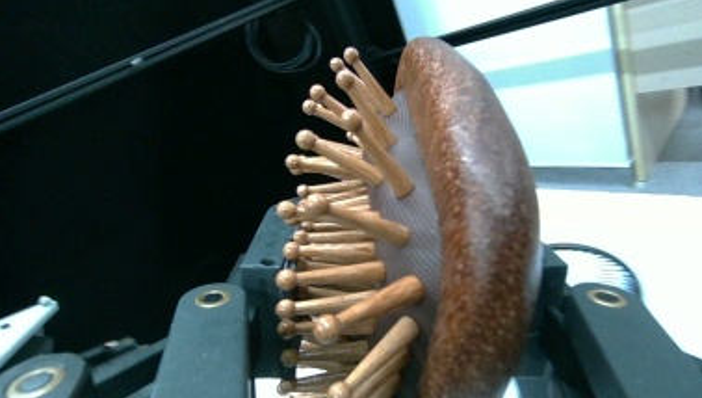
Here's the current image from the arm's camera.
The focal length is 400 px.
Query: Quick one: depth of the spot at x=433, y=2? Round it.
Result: approx. 149 cm
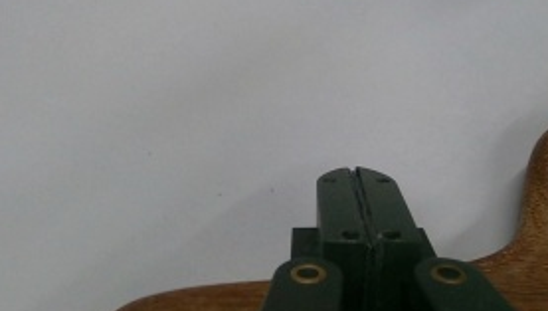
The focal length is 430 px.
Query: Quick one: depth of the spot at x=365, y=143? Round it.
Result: approx. 13 cm
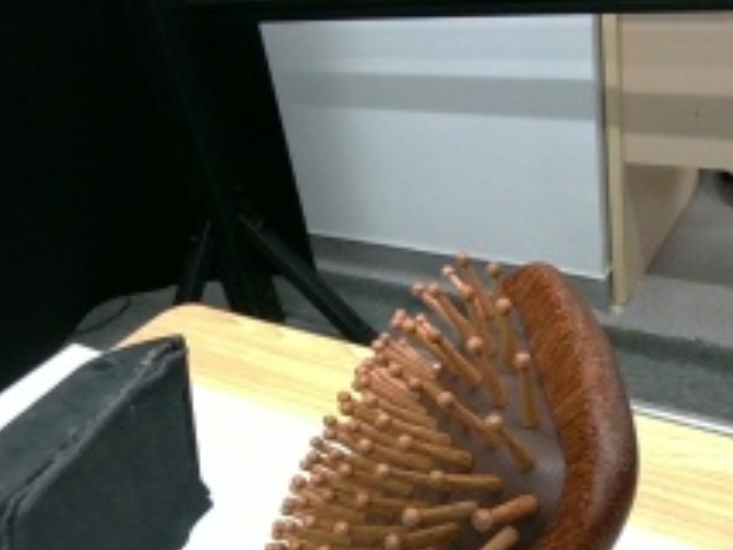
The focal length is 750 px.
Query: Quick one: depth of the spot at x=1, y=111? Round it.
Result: approx. 138 cm
